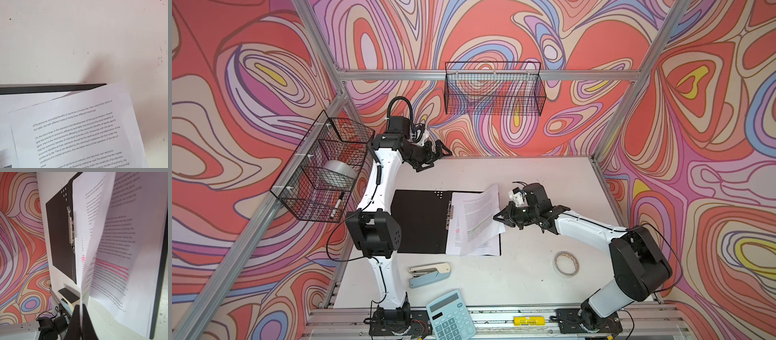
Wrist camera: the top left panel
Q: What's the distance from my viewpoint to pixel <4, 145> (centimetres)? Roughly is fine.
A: Pixel <4, 145> lies at roughly 32 centimetres from the camera.
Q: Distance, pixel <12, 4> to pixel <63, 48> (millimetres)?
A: The segment joining pixel <12, 4> and pixel <63, 48> has a length of 103 millimetres.
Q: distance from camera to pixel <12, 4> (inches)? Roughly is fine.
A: Relative to the camera, pixel <12, 4> sits at a depth of 13 inches.
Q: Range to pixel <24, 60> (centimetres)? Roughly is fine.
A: Pixel <24, 60> sits 35 centimetres from the camera.
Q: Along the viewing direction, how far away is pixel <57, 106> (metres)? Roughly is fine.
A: The z-distance from the camera to pixel <57, 106> is 0.37 metres.
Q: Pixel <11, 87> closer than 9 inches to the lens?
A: no
